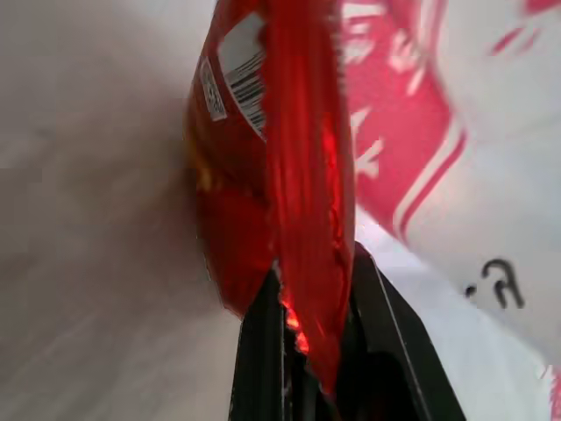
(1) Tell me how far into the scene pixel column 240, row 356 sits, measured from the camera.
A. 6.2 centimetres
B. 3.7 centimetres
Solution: A
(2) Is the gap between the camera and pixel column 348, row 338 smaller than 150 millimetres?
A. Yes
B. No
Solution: A
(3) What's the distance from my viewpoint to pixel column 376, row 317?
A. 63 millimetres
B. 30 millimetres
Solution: A
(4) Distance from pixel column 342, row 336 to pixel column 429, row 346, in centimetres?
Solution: 1.6 centimetres
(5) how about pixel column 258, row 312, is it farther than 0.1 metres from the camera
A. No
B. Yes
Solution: A
